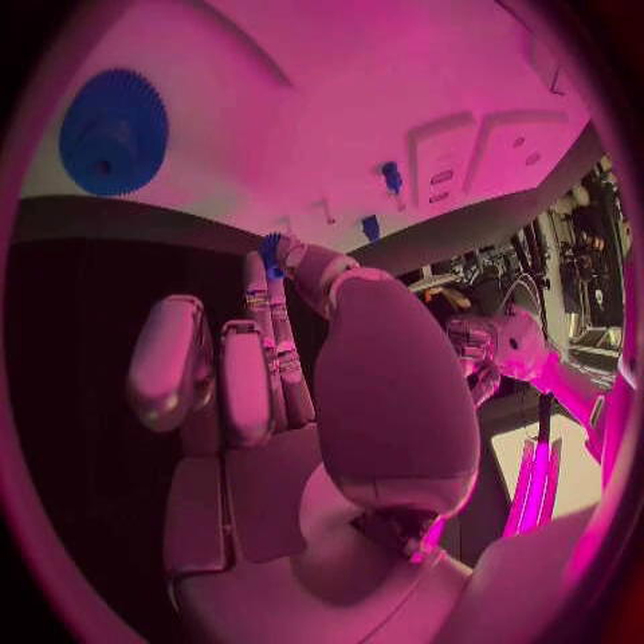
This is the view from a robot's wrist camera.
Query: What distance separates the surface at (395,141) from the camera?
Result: 98 mm
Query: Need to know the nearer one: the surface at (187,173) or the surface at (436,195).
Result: the surface at (187,173)
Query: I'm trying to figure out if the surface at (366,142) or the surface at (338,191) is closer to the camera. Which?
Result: the surface at (366,142)
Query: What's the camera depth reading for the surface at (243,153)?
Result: 87 mm
